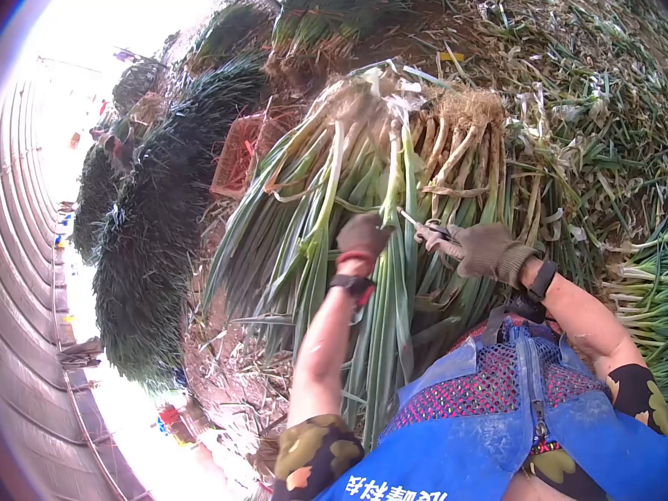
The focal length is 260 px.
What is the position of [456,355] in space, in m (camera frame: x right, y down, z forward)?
(0.146, 0.128, 0.268)

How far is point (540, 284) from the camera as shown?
0.26 metres

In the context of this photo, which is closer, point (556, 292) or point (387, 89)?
point (556, 292)

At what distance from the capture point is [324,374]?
0.34 meters

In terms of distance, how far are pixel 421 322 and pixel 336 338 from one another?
243 millimetres

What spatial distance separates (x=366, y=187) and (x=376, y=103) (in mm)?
316

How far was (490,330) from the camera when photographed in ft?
1.15

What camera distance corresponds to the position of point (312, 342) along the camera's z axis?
0.36m

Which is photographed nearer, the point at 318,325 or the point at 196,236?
the point at 318,325

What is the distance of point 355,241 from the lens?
1.500ft

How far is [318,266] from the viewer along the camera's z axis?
24.17 inches

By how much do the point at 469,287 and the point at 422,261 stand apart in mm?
124

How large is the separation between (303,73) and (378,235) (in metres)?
1.66

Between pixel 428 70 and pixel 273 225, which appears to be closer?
pixel 273 225

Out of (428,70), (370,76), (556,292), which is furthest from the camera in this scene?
(428,70)

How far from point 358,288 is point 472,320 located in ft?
1.24

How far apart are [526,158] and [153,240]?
92.23 inches

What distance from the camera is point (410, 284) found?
0.52 metres

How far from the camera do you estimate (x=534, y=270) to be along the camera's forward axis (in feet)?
0.88

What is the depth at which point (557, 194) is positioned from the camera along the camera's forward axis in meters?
0.64

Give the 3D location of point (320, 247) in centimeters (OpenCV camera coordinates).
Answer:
(-3.1, -0.8, 61.9)

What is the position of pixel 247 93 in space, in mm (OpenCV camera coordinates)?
(-725, -1255, 1717)

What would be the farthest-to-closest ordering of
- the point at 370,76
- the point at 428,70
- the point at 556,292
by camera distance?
the point at 428,70 > the point at 370,76 > the point at 556,292
